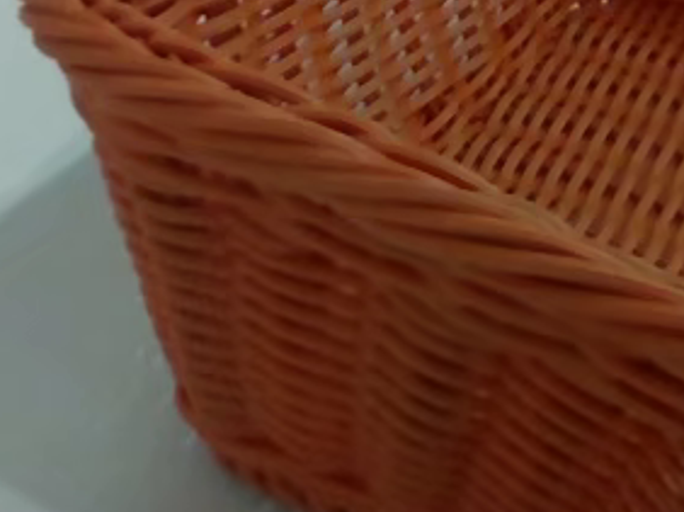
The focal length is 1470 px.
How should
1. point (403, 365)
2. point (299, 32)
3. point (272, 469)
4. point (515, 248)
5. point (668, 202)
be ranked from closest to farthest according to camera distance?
point (515, 248)
point (403, 365)
point (272, 469)
point (299, 32)
point (668, 202)

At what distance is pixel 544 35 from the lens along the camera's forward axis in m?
0.390

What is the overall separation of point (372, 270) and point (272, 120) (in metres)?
0.024

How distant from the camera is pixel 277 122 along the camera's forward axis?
0.192m

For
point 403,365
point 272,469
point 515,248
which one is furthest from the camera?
point 272,469

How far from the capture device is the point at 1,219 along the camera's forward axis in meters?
0.323

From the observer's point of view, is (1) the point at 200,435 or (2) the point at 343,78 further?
(2) the point at 343,78

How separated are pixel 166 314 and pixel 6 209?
0.096m

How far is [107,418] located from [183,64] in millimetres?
99

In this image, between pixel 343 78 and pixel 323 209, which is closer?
pixel 323 209

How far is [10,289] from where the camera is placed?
306 mm

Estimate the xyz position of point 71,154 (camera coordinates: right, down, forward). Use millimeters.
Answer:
(-63, -23, 346)

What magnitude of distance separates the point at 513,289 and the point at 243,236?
0.152 ft

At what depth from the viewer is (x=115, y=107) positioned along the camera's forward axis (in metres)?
0.203

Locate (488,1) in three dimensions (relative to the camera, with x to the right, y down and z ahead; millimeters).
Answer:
(36, -63, 369)

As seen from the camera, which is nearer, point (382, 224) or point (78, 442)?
point (382, 224)

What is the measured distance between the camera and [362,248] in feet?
0.652

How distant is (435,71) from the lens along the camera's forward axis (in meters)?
0.348

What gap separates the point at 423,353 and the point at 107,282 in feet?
0.396

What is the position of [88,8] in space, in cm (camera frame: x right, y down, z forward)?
(-3.5, -3.4, 21.0)

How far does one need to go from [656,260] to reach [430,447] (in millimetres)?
117

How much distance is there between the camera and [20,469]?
26.8cm

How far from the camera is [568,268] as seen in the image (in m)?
0.180
